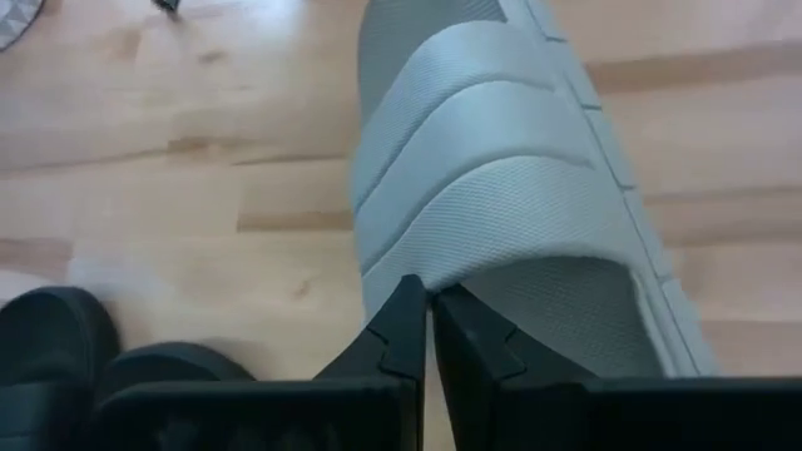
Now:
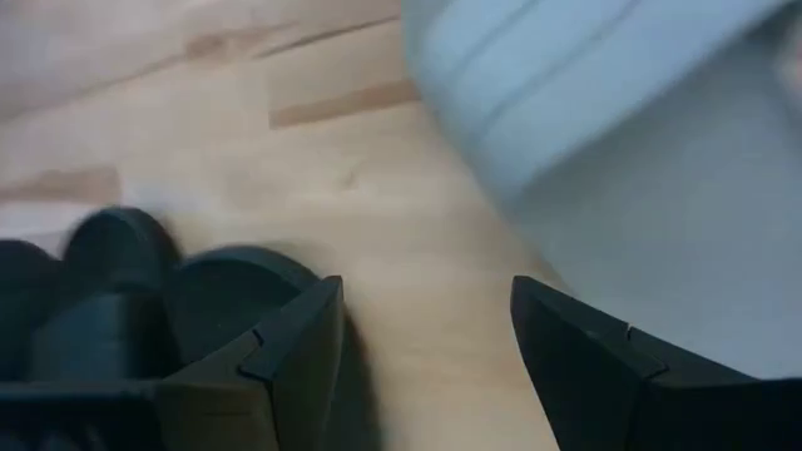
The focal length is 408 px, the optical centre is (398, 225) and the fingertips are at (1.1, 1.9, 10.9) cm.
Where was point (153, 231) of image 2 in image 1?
[95, 314]
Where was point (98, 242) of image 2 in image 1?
[29, 321]
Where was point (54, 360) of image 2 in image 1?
out of view
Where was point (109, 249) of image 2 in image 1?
[41, 331]
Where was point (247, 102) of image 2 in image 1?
[218, 202]
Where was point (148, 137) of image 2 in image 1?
[112, 218]
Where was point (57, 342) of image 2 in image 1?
out of view
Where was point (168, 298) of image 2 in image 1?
[98, 393]
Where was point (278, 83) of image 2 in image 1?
[252, 191]
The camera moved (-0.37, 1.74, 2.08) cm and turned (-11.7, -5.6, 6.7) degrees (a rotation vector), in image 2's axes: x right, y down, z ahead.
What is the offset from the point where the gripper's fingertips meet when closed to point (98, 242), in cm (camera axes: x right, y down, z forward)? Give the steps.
Match in image 1: (29, 321)
Lens distortion: small
Corrected for the turn = (29, 321) rotated by (11.7, 5.6, -6.7) degrees = (114, 268)
Disparity in y = 268 − 242 = 26 px
Pixels from centre = 268 − 225 = 43 px
Depth = (focal length × move down − pixels from centre × move ahead) ÷ disparity = (408 × 1.74 − 43 × 2.08) ÷ 26 = (709.92 − 89.44) ÷ 26 = 620.48 ÷ 26 = 23.9 cm
Right of the camera ≈ -17.8 cm
Down from the camera ≈ 1.0 cm
Offset = (right, down, depth) − fingertips = (-17.8, 1.0, 23.9) − (1.1, 1.9, 10.9) = (-18.9, -0.9, 13.0) cm
Is that point where the fingertips would close? no
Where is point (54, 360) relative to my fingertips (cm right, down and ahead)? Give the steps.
Match in image 1: out of view, so can't triangulate
Depth by eye ≈ 22.4 cm
Right of the camera ≈ -19.1 cm
Down from the camera ≈ 7.5 cm
Offset = (right, down, depth) − fingertips = (-19.1, 7.5, 22.4) − (1.1, 1.9, 10.9) = (-20.2, 5.6, 11.5) cm
Is that point where the fingertips would close? no
